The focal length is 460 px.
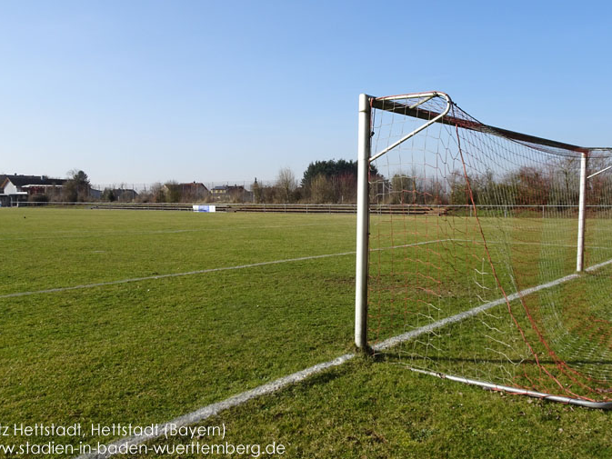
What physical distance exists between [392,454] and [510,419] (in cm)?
86

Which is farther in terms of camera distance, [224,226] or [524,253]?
[224,226]

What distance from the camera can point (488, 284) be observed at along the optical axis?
7.05 metres

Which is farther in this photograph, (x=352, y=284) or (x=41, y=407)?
(x=352, y=284)

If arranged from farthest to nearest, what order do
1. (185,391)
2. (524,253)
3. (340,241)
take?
(340,241) → (524,253) → (185,391)

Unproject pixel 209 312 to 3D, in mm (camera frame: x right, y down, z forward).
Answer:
(-1080, 937, 5278)

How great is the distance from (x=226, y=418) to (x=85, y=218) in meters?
28.8

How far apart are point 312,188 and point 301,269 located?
138ft

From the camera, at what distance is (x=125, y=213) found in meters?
39.6

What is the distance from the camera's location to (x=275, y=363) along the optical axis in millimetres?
3647

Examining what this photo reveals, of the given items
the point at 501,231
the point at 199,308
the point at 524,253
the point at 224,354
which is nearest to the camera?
the point at 224,354

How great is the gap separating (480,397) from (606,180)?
8505 millimetres

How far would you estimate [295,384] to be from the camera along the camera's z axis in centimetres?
323

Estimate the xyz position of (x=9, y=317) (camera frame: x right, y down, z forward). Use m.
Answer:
(-3.14, 0.94, 5.13)

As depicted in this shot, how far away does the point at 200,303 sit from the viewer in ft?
18.8

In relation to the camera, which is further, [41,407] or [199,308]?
[199,308]

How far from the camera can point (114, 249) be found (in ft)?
37.8

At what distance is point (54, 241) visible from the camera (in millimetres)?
13693

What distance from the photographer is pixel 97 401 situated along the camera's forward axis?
3.04m

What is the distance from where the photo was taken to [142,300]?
19.4 feet

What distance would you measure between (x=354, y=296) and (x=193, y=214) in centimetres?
3153

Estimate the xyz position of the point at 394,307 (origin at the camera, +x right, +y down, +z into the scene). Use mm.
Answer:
(1059, 934, 5405)

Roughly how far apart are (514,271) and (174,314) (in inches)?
228
